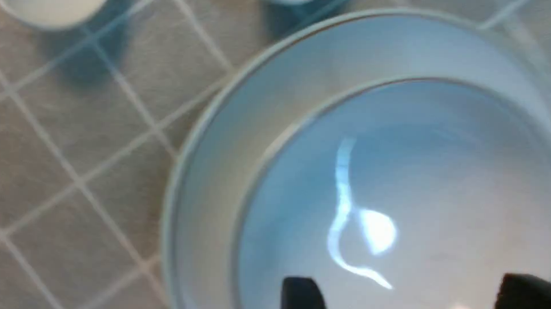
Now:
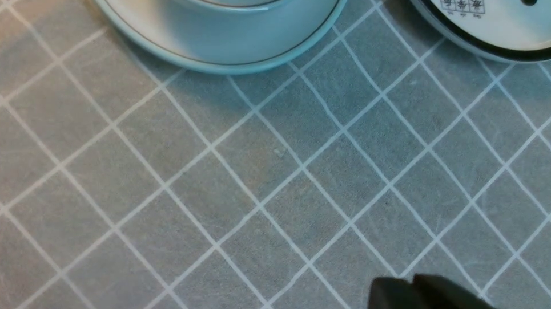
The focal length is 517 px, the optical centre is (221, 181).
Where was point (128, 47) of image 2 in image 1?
out of view
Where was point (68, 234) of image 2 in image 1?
out of view
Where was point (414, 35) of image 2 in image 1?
out of view
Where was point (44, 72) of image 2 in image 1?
out of view
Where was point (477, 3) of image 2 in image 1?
out of view
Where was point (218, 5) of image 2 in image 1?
out of view
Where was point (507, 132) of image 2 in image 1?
out of view
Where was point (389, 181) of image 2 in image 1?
out of view
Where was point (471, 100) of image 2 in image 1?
out of view
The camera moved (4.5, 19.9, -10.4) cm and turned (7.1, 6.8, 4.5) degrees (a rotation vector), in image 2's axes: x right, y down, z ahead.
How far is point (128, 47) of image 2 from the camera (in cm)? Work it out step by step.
In image 1: out of view, so can't triangulate
Depth ≈ 31.9 cm
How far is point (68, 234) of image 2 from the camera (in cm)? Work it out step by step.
In image 1: out of view, so can't triangulate
Depth ≈ 30.1 cm
